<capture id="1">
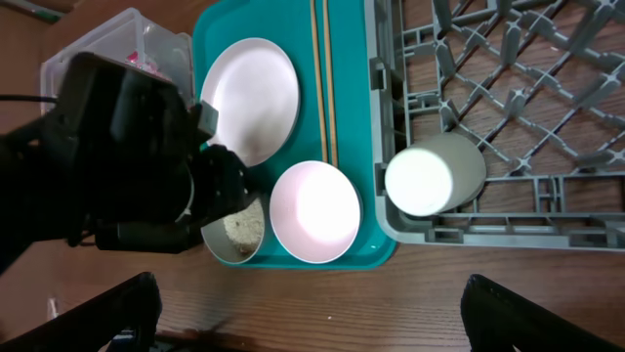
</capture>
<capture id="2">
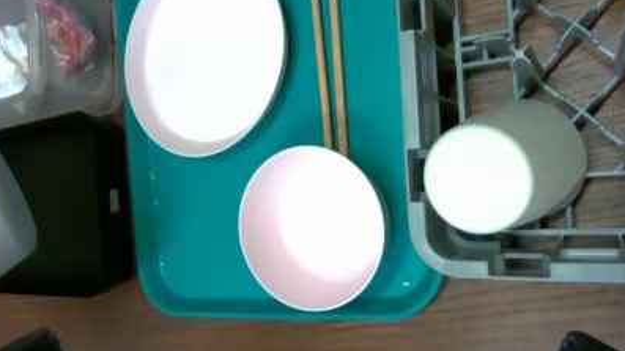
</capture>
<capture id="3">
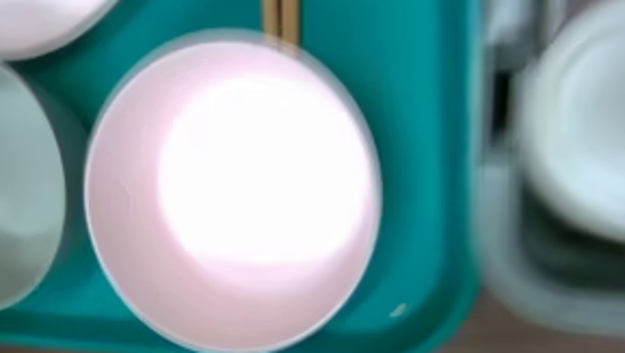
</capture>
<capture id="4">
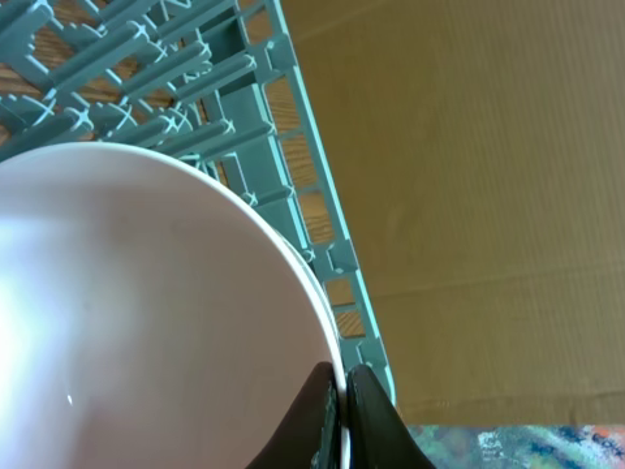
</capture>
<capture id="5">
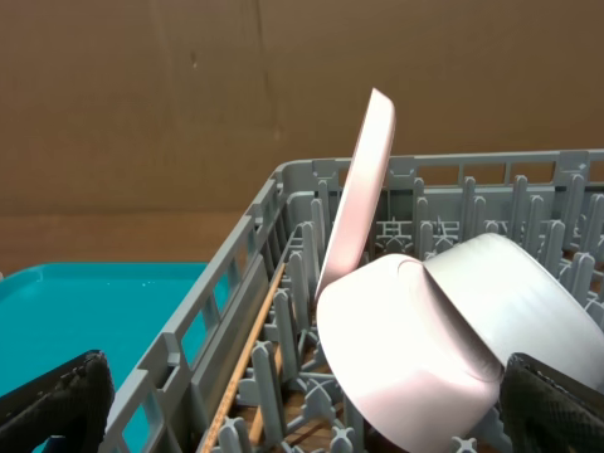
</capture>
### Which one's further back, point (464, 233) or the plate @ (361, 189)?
point (464, 233)

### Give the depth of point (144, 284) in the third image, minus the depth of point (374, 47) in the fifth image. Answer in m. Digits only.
-0.231

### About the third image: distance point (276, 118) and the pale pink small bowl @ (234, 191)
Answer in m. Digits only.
0.038

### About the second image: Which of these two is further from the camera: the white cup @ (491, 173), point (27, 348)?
white cup @ (491, 173)

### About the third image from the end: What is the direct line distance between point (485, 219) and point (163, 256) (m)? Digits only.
0.158

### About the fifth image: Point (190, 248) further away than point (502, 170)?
yes

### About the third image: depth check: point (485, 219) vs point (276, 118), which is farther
point (276, 118)

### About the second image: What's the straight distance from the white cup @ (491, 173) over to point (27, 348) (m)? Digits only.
0.218

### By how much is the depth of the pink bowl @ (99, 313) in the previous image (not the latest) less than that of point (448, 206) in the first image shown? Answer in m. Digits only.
0.122

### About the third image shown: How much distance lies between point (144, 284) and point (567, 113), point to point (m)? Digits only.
0.179

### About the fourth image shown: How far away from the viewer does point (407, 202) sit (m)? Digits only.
0.556

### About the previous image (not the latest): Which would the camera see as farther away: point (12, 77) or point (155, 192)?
point (12, 77)

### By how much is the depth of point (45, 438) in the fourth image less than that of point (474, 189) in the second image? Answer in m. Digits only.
0.128

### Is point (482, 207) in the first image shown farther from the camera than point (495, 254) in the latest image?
yes

